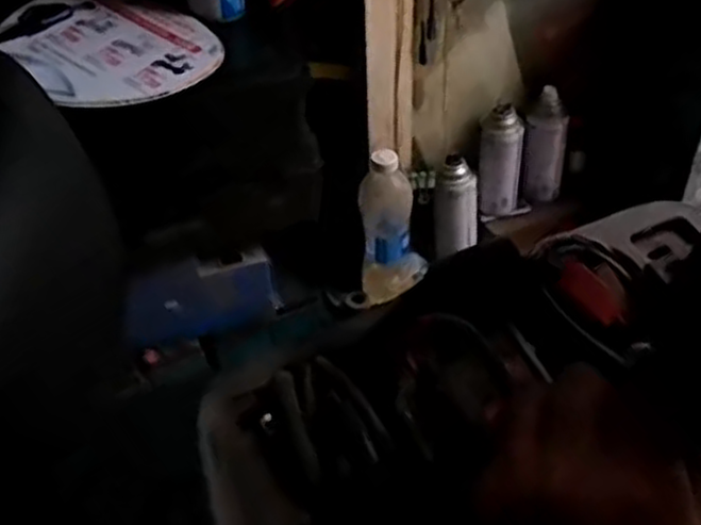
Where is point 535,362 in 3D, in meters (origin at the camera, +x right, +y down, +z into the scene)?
(0.093, 0.050, 0.413)

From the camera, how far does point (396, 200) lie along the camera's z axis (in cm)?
101.0

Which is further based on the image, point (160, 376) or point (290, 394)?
point (160, 376)

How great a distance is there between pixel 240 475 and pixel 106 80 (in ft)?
1.769

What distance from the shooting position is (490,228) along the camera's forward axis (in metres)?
1.136

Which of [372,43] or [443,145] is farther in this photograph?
[443,145]

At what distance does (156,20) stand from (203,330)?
36.6cm

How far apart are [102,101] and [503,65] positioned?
525 mm

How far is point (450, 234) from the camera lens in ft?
3.621

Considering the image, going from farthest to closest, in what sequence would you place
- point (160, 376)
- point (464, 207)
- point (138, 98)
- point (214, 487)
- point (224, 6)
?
1. point (464, 207)
2. point (160, 376)
3. point (224, 6)
4. point (138, 98)
5. point (214, 487)

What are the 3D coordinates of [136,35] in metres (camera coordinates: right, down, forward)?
(-0.221, -0.235, 0.855)

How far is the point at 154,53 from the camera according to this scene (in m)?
0.830

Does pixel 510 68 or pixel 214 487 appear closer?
pixel 214 487

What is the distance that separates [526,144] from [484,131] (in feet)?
0.198

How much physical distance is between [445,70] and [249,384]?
685 millimetres

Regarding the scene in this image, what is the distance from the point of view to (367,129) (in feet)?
3.276

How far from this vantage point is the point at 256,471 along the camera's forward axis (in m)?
0.367

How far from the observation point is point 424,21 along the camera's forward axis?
3.066 feet

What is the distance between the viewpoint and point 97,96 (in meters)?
0.777

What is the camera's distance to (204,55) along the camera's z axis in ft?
2.707

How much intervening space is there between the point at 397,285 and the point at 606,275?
67.4 centimetres

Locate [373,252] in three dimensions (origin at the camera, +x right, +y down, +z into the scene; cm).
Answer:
(3.0, -1.2, 104.0)

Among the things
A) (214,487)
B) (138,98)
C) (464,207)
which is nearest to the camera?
(214,487)
